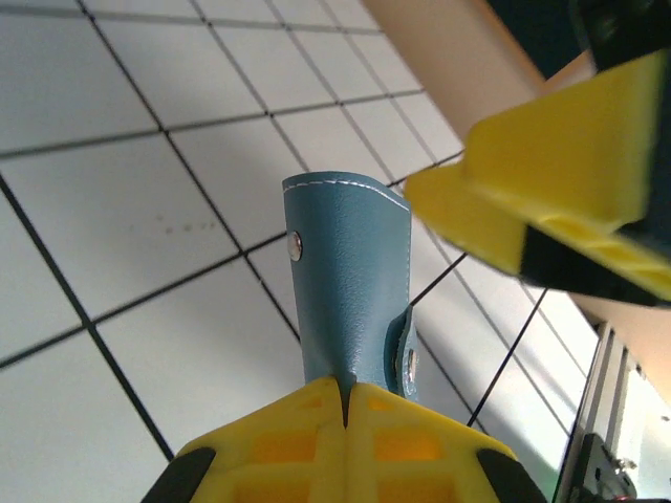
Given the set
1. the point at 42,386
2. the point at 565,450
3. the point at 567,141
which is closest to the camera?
the point at 567,141

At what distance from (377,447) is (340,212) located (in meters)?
0.048

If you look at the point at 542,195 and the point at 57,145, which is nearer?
the point at 542,195

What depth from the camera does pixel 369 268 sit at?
0.098 meters

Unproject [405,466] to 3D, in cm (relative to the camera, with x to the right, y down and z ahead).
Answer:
(1.0, 3.1, 6.0)

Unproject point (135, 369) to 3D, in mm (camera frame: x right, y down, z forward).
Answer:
(-98, 57, 205)

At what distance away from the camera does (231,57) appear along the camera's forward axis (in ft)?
1.171

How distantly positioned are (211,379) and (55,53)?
0.224 metres

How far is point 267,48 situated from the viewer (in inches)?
15.44

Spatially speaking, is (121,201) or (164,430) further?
(121,201)

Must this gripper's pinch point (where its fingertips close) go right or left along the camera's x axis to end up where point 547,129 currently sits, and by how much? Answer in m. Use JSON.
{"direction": "right", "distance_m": 0.045}

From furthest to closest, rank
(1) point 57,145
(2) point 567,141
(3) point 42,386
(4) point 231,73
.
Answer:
1. (4) point 231,73
2. (1) point 57,145
3. (3) point 42,386
4. (2) point 567,141

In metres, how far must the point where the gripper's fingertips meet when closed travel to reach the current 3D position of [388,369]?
0.020

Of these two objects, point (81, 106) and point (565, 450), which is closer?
point (81, 106)

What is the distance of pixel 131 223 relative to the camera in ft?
0.778

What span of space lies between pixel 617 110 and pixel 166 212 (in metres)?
0.234

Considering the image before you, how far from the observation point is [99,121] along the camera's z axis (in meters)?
0.254

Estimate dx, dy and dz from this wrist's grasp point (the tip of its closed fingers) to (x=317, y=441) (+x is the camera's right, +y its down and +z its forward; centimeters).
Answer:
(-0.4, -0.4, -2.7)

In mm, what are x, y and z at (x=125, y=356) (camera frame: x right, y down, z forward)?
(-103, 51, 204)

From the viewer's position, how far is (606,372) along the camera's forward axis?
1.651 ft

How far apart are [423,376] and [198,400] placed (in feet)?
0.569

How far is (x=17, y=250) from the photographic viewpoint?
0.198 metres

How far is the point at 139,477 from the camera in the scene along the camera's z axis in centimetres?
18.6

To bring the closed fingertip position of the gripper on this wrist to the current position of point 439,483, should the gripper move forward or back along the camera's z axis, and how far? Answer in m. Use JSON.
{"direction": "back", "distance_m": 0.035}

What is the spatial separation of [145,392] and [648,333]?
2.045 feet

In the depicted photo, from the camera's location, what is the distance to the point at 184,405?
0.690 feet

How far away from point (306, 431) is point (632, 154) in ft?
0.260
